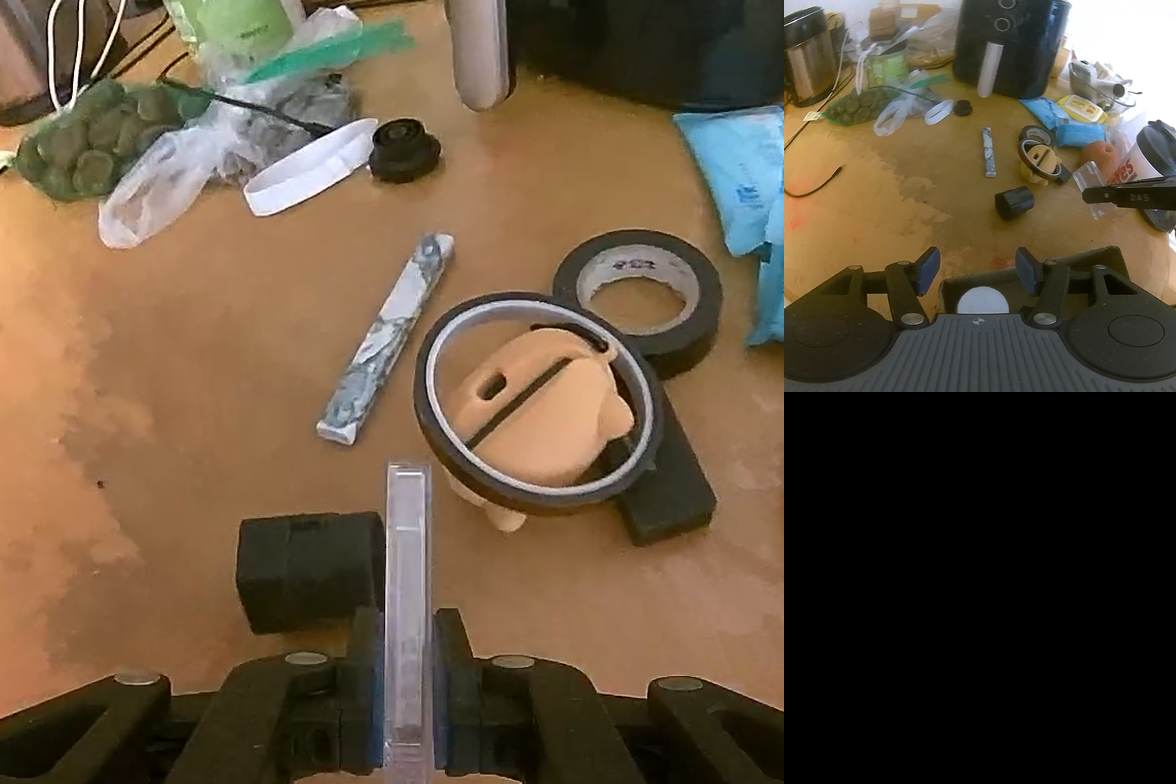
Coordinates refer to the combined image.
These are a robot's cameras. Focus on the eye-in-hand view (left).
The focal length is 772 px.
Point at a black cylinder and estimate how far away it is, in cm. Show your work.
Pixel: (310, 573)
Opposite edges: (307, 515), (314, 627)
Size in the image = √((314 − 307)² + (627 − 515)²) = 112 px
Actual size ≈ 3.8 cm
Distance from the camera = focal length × actual size ÷ size in the image = 772 × 3.8 ÷ 112 = 26.2 cm
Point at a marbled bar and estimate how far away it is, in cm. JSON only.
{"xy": [392, 336], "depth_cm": 33.4}
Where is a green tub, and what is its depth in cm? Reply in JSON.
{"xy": [232, 2], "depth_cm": 46.9}
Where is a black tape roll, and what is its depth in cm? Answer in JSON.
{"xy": [638, 289], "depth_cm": 32.7}
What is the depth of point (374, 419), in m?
0.324
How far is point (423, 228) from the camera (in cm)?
38.2
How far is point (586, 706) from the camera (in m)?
0.085
